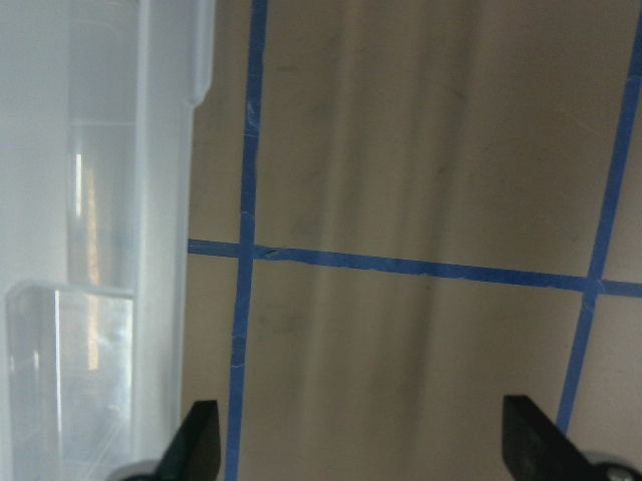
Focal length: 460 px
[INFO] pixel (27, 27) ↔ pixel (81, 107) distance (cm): 5.7
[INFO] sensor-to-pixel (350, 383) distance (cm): 33.4
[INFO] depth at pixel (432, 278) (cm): 31.9
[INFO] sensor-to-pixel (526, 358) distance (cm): 32.9
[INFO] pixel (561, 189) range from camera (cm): 30.7
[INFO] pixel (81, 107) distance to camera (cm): 29.6
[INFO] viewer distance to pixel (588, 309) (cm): 32.2
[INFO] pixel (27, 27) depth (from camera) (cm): 28.7
